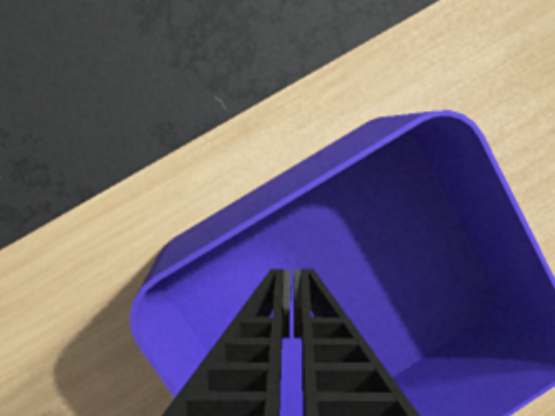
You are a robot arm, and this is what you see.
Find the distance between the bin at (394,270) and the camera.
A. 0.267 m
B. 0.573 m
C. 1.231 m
A
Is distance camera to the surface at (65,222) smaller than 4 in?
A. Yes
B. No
B
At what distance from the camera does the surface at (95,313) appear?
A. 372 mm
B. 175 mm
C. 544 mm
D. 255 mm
D
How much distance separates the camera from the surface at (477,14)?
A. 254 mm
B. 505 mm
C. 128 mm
A
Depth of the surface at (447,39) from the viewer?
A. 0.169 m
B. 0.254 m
B
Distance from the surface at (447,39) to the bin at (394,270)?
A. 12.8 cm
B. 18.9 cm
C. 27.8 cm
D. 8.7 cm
A
